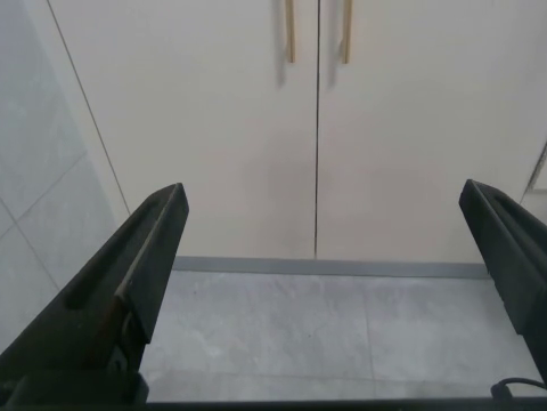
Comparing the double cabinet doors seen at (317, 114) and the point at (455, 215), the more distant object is the point at (455, 215).
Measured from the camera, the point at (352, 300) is 91 centimeters away.
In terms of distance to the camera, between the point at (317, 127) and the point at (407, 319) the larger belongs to the point at (407, 319).
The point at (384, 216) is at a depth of 77 centimeters.
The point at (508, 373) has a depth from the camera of 76 centimeters.
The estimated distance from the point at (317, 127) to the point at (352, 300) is 47 centimeters.
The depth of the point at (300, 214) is 79 centimeters.
